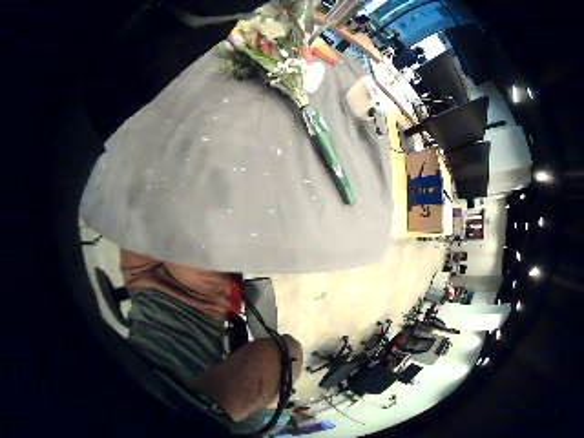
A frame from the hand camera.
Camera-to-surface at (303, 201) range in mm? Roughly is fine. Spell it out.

Two hundred sixty millimetres

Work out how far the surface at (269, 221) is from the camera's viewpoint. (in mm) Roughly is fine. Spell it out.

Two hundred twenty-eight millimetres

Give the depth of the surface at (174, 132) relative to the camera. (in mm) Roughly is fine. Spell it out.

One hundred sixty-three millimetres

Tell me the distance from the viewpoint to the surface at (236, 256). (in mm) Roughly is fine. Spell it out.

One hundred ninety-nine millimetres

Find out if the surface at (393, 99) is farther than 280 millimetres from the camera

Yes

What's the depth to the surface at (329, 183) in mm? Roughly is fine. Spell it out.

Two hundred ninety-one millimetres

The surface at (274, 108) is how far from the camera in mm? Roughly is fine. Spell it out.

Two hundred forty-four millimetres

